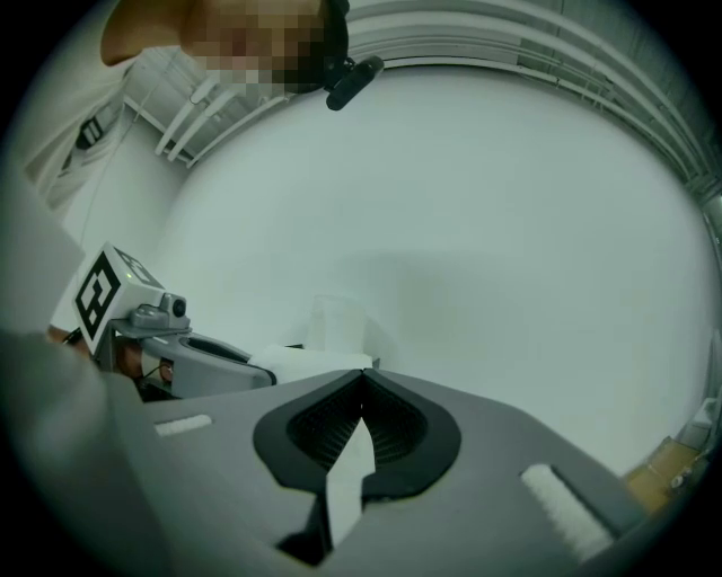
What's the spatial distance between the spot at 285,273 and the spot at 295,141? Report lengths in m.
~0.611 m
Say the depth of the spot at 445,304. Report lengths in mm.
~284 mm
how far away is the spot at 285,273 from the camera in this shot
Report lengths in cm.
~39.4 cm
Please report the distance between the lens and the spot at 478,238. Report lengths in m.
~0.290 m
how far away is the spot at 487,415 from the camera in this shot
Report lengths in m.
~0.046 m
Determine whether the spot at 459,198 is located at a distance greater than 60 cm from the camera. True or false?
false
